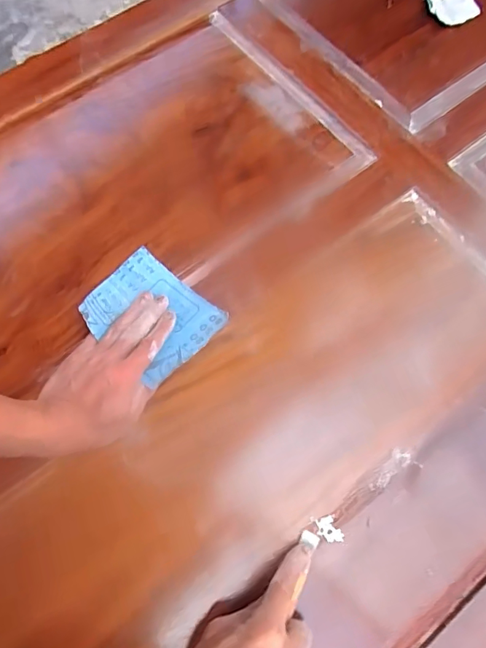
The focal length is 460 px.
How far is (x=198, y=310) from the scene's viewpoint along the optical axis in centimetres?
50.7

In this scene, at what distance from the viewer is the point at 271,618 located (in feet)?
1.127

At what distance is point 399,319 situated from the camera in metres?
0.510

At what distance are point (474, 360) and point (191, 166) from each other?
40.7cm

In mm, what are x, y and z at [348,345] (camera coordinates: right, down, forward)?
(113, 23, 498)

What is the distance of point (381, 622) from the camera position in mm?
411

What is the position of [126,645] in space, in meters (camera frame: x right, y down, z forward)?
(-0.096, 0.266, 0.375)

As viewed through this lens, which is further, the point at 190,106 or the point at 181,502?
the point at 190,106

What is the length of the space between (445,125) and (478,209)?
0.131 meters

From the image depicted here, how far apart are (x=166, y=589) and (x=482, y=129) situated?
2.176 feet

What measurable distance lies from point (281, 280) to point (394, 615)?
0.346 m

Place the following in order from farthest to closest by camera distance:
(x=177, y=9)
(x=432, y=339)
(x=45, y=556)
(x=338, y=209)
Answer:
(x=177, y=9)
(x=338, y=209)
(x=432, y=339)
(x=45, y=556)

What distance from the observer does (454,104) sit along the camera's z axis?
0.635 m

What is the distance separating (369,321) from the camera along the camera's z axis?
1.672ft

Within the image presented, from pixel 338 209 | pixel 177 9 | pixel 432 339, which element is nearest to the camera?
pixel 432 339

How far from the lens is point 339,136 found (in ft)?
1.978

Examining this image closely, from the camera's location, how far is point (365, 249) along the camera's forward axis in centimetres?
55.1

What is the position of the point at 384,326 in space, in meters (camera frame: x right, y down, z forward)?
(0.155, 0.003, 0.506)

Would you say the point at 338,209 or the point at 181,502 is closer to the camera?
the point at 181,502

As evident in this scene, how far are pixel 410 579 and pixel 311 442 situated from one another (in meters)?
0.149

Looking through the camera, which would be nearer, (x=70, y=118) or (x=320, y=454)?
(x=320, y=454)

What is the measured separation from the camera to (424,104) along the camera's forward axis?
62.8 centimetres
